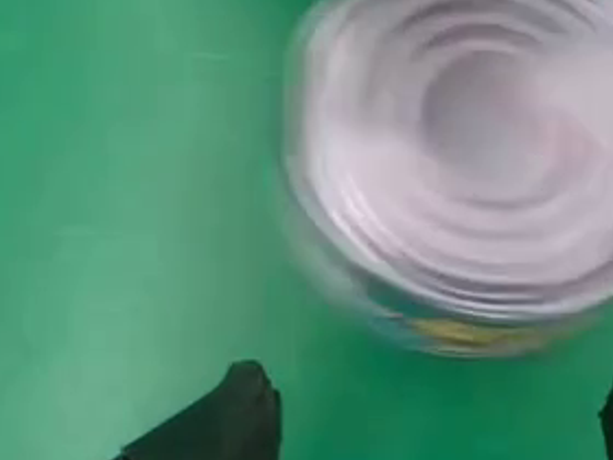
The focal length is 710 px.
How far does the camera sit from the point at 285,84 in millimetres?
183

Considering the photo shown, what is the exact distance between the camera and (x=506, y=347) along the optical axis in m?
0.16

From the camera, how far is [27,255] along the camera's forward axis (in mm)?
168

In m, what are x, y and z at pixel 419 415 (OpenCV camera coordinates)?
(0.026, 0.042, 0.157)

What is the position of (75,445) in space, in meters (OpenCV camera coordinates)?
(-0.049, 0.046, 0.154)

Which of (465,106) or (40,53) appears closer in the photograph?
(465,106)

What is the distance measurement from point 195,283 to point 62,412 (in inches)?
1.57

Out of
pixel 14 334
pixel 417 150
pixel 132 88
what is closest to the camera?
pixel 417 150

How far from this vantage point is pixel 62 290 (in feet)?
0.54

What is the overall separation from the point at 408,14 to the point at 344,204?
42mm

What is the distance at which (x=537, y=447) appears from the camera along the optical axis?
155mm

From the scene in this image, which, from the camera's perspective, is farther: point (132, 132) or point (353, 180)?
point (132, 132)

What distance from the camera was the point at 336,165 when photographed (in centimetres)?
14.1

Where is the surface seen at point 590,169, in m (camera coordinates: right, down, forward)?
(0.057, -0.012, 0.137)

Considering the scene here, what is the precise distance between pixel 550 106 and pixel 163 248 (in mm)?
92

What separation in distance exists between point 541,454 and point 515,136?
0.237ft

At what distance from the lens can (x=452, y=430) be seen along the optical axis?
0.16 meters

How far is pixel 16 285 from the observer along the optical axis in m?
0.17

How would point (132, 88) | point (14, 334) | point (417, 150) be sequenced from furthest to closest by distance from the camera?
point (132, 88) > point (14, 334) > point (417, 150)

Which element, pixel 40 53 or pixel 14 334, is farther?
pixel 40 53

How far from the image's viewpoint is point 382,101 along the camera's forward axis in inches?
5.57

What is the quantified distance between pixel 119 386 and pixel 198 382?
0.056 ft

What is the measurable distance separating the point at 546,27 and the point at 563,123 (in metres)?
0.02
